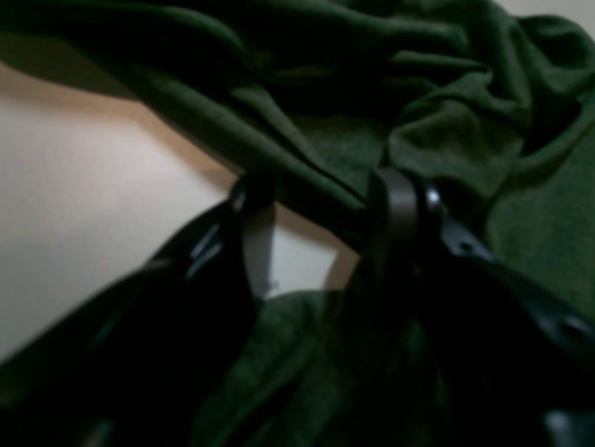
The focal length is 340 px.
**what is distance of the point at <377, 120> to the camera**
12.5 cm

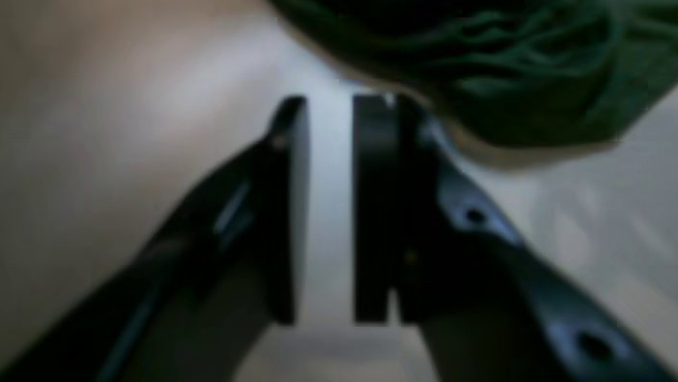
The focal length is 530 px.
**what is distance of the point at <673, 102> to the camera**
28.1 cm

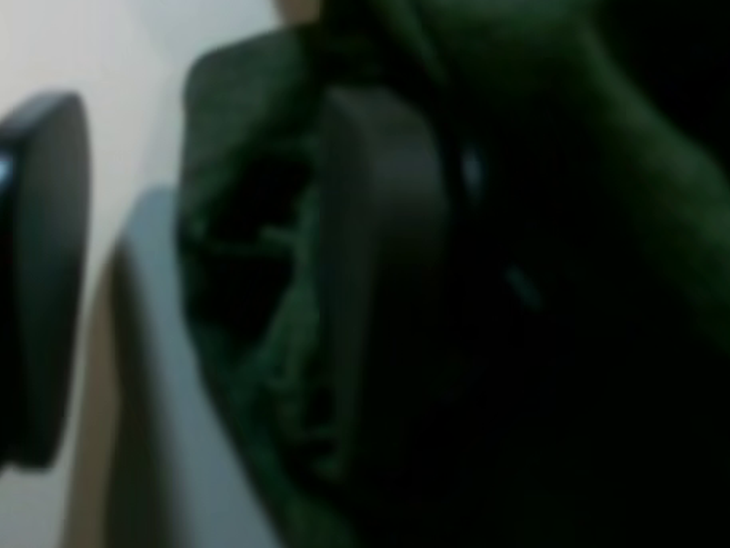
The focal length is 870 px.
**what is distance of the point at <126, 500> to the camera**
11.4 cm

